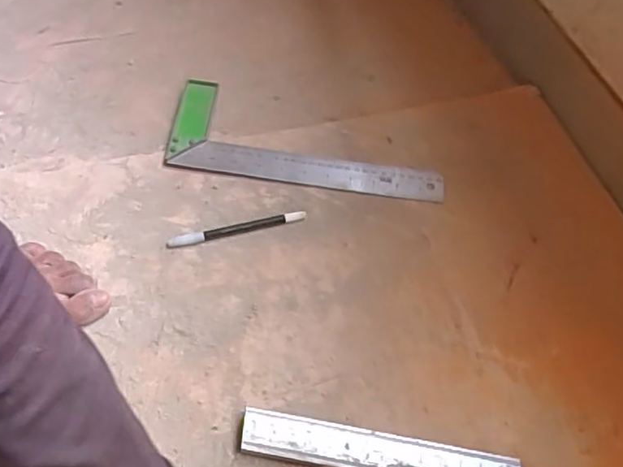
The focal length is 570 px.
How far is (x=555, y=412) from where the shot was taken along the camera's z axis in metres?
0.522

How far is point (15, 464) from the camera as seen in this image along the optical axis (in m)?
0.259

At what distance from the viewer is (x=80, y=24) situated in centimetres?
71.5

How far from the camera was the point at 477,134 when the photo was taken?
0.673m

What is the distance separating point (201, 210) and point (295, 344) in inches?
6.79

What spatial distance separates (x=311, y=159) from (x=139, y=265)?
222mm

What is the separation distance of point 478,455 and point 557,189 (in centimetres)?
31.5

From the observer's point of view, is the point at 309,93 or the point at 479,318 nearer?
the point at 479,318

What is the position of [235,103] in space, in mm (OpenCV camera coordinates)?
(-93, -156, 673)

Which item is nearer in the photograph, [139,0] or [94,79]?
[94,79]

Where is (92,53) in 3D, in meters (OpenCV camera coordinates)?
(-0.279, -0.230, 0.692)

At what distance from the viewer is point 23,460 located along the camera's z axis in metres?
0.256

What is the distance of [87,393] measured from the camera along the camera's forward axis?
0.272 metres

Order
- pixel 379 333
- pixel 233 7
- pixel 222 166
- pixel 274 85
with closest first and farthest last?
pixel 379 333 → pixel 222 166 → pixel 274 85 → pixel 233 7

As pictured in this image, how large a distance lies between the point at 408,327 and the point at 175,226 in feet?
0.825

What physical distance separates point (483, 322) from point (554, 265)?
0.342 feet

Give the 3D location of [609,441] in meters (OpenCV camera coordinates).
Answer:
(0.249, 0.176, 0.516)

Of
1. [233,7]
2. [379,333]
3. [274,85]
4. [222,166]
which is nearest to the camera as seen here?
[379,333]

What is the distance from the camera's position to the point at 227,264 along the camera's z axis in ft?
1.832

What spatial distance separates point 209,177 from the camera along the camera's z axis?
0.608 metres

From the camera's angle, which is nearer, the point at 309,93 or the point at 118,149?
the point at 118,149

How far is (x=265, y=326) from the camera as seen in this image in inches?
20.96

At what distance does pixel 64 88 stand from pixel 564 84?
59.6 centimetres
